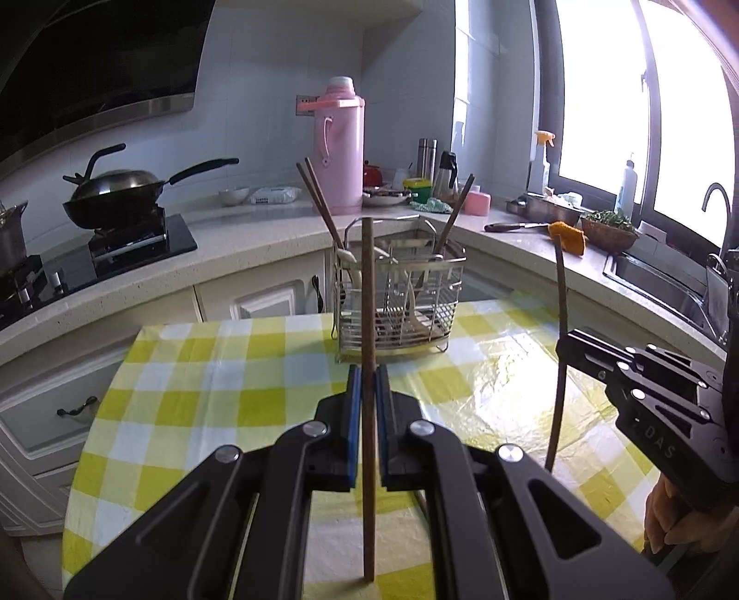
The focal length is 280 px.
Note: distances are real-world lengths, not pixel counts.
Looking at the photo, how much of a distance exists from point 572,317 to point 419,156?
703mm

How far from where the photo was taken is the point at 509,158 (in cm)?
99.1

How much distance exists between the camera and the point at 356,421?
8.7 cm

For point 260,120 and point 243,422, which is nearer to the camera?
point 243,422

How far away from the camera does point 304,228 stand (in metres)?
0.593

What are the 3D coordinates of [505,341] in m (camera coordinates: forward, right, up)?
(0.430, 0.227, -0.062)

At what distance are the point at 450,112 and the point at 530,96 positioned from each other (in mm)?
439

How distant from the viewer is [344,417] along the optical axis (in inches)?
3.42

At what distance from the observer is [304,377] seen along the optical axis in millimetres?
348

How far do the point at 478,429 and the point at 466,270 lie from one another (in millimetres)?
512

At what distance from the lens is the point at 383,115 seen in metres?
1.002

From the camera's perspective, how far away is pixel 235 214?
733 millimetres

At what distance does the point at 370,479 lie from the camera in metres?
0.102

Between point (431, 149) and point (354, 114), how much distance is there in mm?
363

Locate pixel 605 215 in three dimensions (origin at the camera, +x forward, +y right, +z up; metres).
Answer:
(0.650, 0.769, 0.288)

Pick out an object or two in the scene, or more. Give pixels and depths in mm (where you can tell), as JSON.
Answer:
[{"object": "orange cloth", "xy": [568, 238], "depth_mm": 579}, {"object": "brown wooden chopstick", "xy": [367, 300], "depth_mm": 124}, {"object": "knife", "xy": [512, 226], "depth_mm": 658}, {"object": "wire utensil caddy", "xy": [399, 305]}, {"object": "yellow-green checked cloth", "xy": [208, 383], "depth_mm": 319}, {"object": "sink", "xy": [656, 282]}]

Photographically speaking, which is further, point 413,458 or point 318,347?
point 318,347

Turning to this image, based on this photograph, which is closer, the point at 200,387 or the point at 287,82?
the point at 200,387
